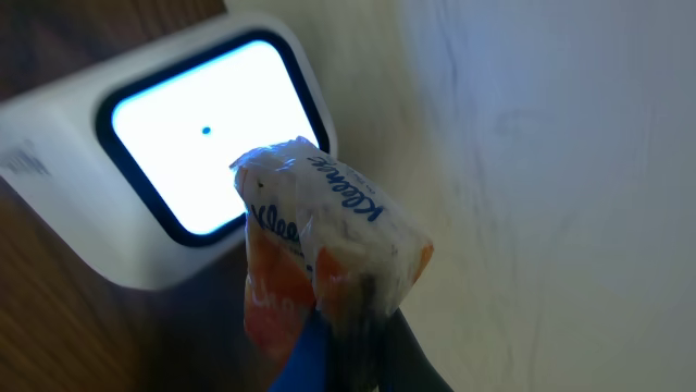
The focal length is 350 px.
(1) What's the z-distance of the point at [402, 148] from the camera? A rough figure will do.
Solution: 22 cm
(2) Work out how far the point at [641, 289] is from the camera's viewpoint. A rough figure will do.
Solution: 18 cm
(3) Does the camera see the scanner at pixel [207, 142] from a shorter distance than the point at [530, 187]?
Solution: yes
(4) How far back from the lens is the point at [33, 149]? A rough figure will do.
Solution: 12 cm
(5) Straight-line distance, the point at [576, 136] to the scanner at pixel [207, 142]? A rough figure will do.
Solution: 17 cm
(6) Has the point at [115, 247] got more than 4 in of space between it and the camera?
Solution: yes
